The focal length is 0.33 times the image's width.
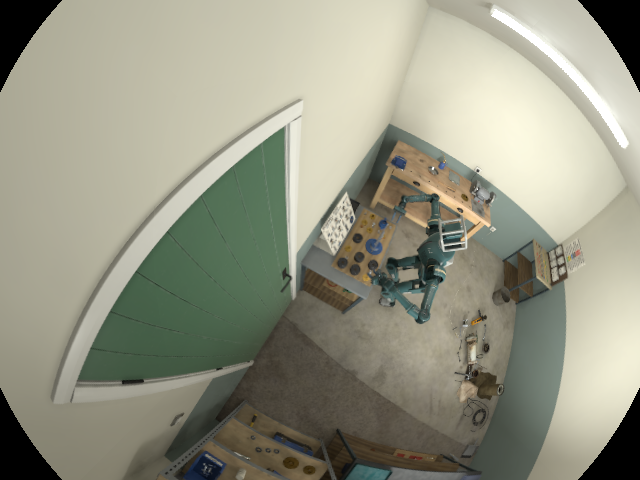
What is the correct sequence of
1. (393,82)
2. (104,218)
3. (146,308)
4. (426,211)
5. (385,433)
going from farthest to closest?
(426,211), (385,433), (393,82), (146,308), (104,218)

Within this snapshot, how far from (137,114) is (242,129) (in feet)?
0.758

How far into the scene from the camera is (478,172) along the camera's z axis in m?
2.117

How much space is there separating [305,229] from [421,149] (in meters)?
2.166

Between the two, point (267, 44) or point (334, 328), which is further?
point (334, 328)

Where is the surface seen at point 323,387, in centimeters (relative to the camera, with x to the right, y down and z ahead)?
(3.6, 150.3, 180.4)

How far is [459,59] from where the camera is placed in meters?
1.278

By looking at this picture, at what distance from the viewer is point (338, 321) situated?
2171 mm

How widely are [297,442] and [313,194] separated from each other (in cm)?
219.4

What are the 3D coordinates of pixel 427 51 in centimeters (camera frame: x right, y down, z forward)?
(113.5, -199.0, 140.1)

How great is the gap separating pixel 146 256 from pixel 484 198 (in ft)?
9.741

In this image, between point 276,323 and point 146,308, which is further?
point 276,323

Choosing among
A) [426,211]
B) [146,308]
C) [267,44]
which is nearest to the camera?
[267,44]

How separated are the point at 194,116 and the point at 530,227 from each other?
387.4cm

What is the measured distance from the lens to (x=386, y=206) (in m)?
3.034

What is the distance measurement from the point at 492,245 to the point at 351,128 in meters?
3.367

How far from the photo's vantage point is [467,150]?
2.042m

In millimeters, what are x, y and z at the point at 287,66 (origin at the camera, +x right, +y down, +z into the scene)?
(-72, -387, 359)

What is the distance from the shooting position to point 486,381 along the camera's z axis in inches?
71.58

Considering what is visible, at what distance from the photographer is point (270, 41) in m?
0.270

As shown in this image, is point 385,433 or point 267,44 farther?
point 385,433

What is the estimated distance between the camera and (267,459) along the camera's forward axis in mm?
962

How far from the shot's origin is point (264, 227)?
2.386ft
